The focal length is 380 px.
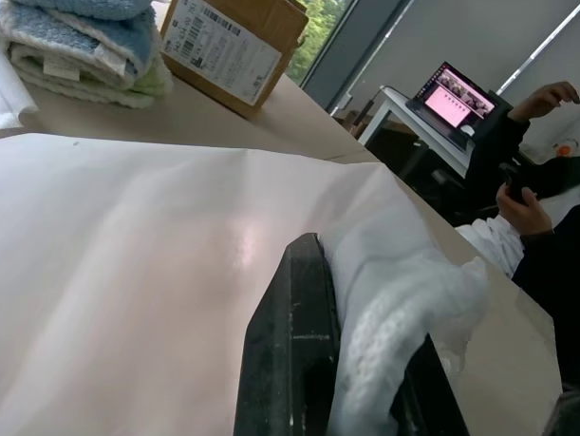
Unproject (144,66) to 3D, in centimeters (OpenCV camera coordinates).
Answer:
(-12.1, -12.6, 30.9)

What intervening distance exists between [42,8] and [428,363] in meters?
0.340

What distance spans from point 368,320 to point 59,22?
32.2 cm

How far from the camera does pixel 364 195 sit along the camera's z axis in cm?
11.5

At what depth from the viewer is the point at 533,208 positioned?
0.870 metres

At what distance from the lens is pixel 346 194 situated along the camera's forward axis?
0.119 m

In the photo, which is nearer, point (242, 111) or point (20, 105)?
point (20, 105)

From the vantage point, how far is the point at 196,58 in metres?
0.412

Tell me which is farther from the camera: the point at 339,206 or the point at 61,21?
the point at 61,21

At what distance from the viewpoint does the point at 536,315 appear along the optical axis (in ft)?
1.698

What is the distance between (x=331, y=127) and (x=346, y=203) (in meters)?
0.512

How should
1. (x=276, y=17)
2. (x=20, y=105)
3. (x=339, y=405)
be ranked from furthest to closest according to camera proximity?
1. (x=276, y=17)
2. (x=20, y=105)
3. (x=339, y=405)

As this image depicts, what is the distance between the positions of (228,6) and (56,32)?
176 mm

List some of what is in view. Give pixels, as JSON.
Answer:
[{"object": "towel", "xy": [390, 314]}]

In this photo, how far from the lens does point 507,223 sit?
0.921 m

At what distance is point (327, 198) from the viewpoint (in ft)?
0.395

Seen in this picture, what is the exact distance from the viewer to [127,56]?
0.941 feet

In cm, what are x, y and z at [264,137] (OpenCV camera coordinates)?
(-3.0, -9.5, 44.1)
